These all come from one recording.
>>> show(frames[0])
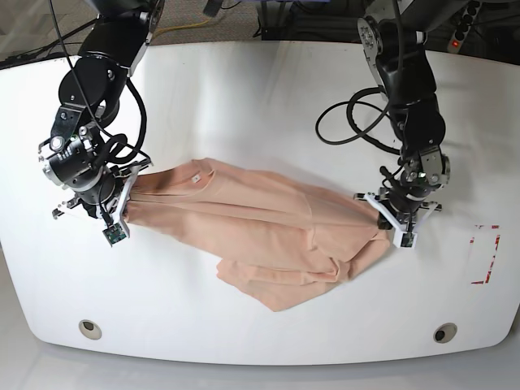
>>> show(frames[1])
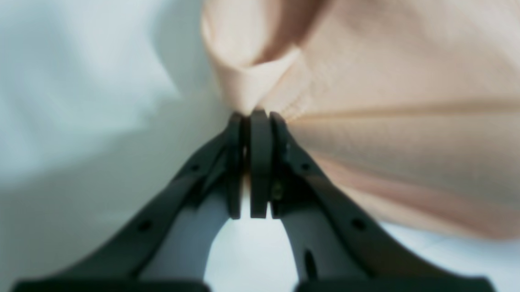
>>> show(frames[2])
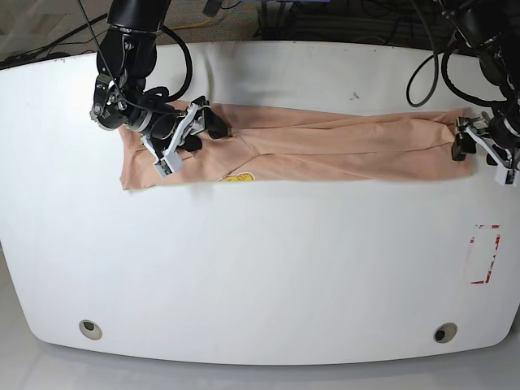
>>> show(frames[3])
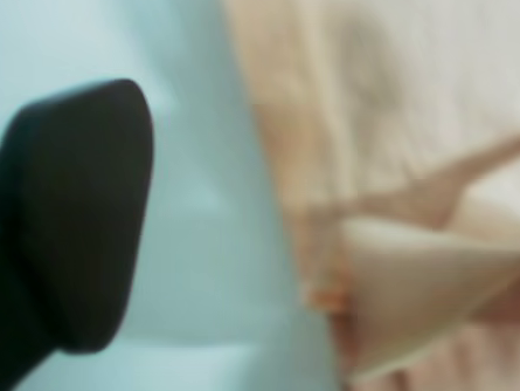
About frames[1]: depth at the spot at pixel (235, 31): 13.5 cm
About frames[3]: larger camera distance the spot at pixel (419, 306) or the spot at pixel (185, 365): The spot at pixel (185, 365)
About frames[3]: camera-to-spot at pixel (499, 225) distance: 16.6 cm
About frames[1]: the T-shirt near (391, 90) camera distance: 14.2 cm
